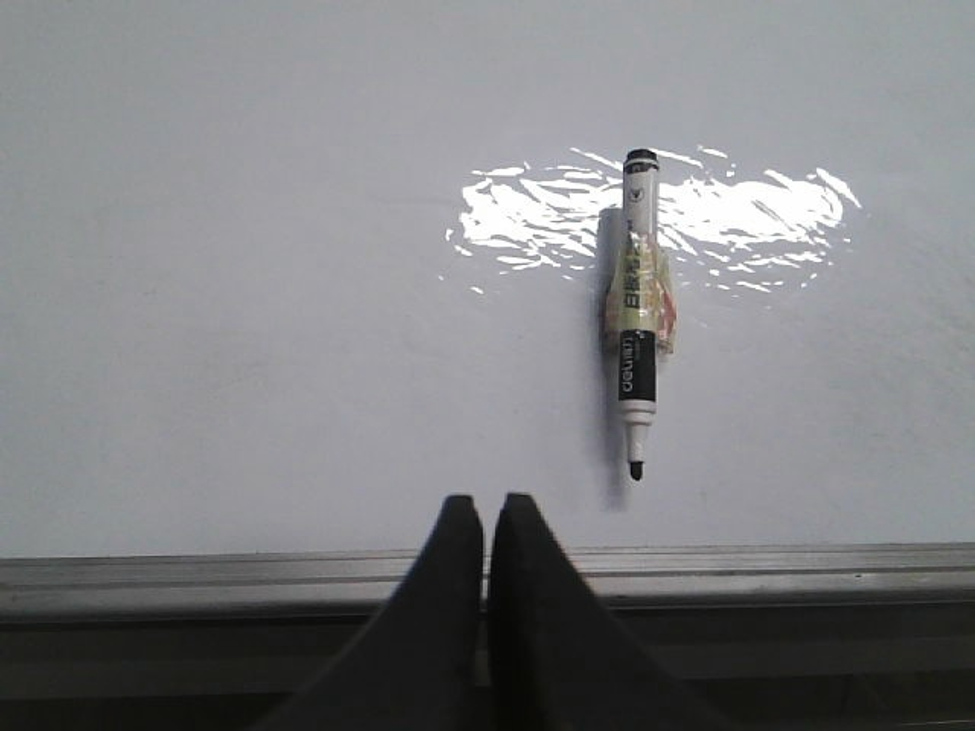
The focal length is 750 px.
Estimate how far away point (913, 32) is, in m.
0.394
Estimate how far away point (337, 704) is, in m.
0.063
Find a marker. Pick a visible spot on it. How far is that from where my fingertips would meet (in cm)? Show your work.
Where the fingertips would meet: at (485, 548), depth ≈ 11.6 cm
Marker: at (637, 267), depth ≈ 30.5 cm
Forward = object depth - fingertip depth = 30.5 - 11.6 = 18.9 cm
Right of the fingertips ≈ 6.1 cm
Down from the fingertips ≈ -6.1 cm
Straight-line distance = √(forward² + right² + down²) = √(18.9² + 6.1² + (-6.1)²) = 20.8 cm
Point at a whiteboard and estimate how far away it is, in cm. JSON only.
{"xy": [302, 239], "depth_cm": 32.3}
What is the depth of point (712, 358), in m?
0.321
